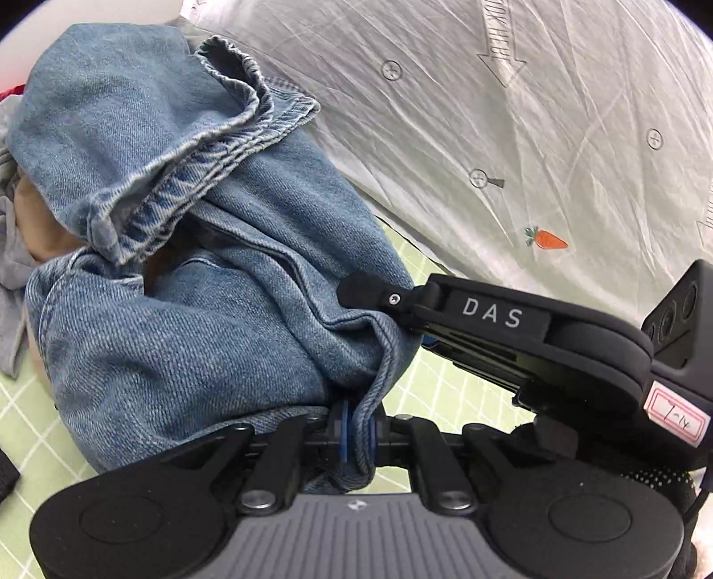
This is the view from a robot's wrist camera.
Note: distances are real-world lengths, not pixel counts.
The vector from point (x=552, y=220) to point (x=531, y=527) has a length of 48.8 cm.
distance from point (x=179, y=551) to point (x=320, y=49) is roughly 51.7 cm
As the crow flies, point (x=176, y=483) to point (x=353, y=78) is 47.5 cm.
